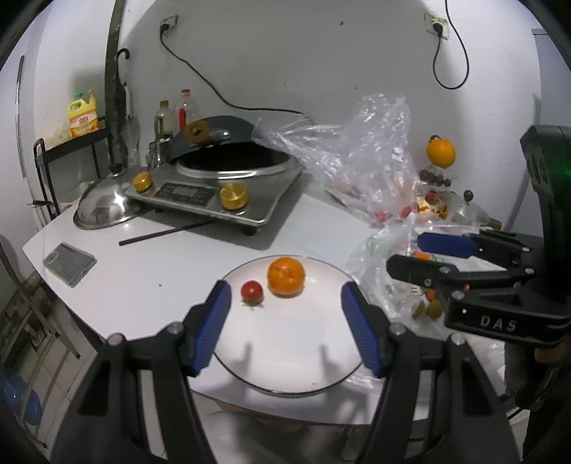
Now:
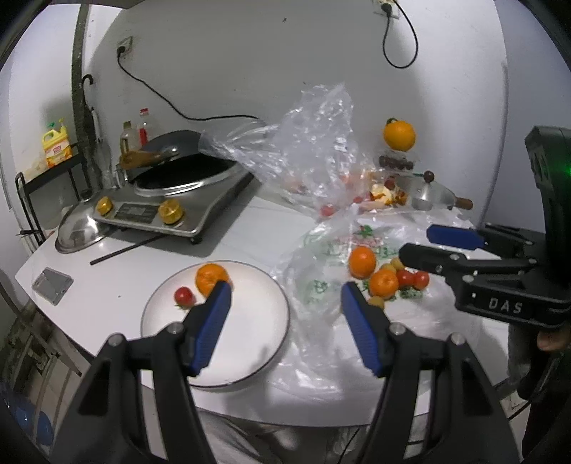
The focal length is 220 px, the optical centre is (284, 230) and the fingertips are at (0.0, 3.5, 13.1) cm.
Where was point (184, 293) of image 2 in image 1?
[254, 288]
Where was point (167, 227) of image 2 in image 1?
[227, 213]
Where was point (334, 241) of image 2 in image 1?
[394, 247]
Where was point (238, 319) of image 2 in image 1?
[308, 318]
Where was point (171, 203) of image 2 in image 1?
[236, 188]
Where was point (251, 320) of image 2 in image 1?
[324, 320]
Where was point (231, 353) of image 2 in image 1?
[300, 356]
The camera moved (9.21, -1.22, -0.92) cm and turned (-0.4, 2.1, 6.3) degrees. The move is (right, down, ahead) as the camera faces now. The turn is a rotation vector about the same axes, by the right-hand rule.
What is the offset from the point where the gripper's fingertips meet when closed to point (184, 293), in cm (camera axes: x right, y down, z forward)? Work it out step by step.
Same point in image 1: (254, 288)
Lens distortion: too large to triangulate
Depth by eye ~ 24.8 cm
Right of the camera ~ -12.6 cm
Down from the camera ~ 7.9 cm
From the fingertips = (right, down, depth) - fingertips = (-12.6, 7.9, 24.8) - (0.0, 3.5, 13.1) = (-12.6, 4.4, 11.7) cm
Between the fingers? no
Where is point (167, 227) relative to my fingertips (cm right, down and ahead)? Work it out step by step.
Same point in image 1: (227, 213)
Lens distortion: too large to triangulate
Depth by eye ~ 31.6 cm
Right of the camera ~ -18.8 cm
Down from the camera ~ -0.5 cm
From the fingertips = (right, down, depth) - fingertips = (-18.8, -0.5, 31.6) - (0.0, 3.5, 13.1) = (-18.8, -4.0, 18.5) cm
Between the fingers? no
